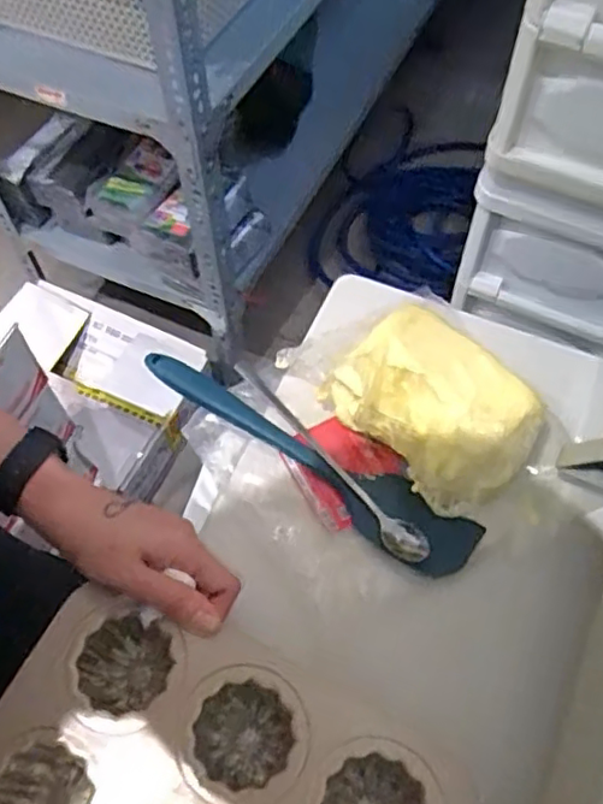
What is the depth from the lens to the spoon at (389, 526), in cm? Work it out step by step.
Edge pixels: (232, 365), (425, 558)
Actual size across the view ≈ 19.2 cm
Apparent size = √((425 - 232)² + (558 - 365)²) = 273 px
Focal length ≈ 710 px
Depth = focal length · actual size / apparent size = 710 · 19.2 / 273 = 49.9 cm
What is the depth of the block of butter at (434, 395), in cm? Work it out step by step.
Edge pixels: (364, 334), (513, 479)
Actual size across the view ≈ 14.2 cm
Apparent size = √((513 - 364)² + (479 - 334)²) = 208 px
Depth = focal length · actual size / apparent size = 710 · 14.2 / 208 = 48.5 cm
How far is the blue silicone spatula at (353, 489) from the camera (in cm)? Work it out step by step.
Edge pixels: (147, 357), (468, 563)
Actual size across the view ≈ 26.8 cm
Apparent size = √((468 - 147)² + (563 - 357)²) = 381 px
Depth = focal length · actual size / apparent size = 710 · 26.8 / 381 = 49.9 cm
